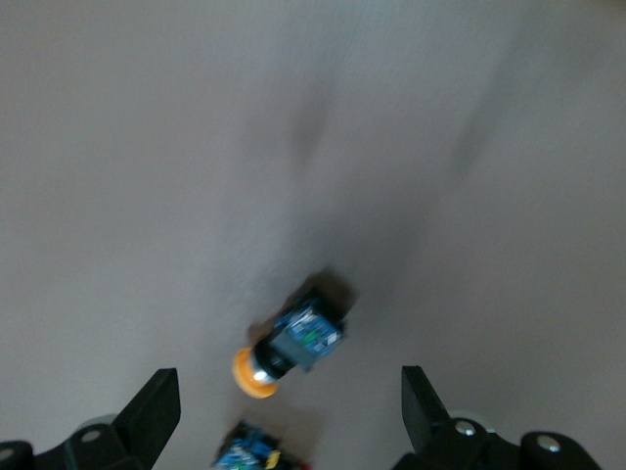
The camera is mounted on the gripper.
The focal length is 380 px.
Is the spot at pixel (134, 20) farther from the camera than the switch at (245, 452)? Nope
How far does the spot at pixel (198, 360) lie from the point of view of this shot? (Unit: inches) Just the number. 11.8
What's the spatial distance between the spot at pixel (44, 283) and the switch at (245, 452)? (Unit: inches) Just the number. 8.0
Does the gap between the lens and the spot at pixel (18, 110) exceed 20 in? Nope
